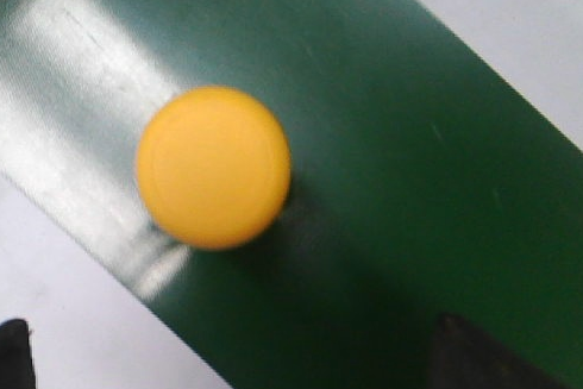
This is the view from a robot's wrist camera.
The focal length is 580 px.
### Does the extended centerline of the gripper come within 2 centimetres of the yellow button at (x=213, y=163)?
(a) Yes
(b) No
b

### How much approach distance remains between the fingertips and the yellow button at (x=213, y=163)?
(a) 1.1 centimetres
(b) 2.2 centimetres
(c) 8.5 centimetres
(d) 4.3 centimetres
a

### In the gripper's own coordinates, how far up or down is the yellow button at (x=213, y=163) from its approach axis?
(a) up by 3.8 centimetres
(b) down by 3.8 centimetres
a

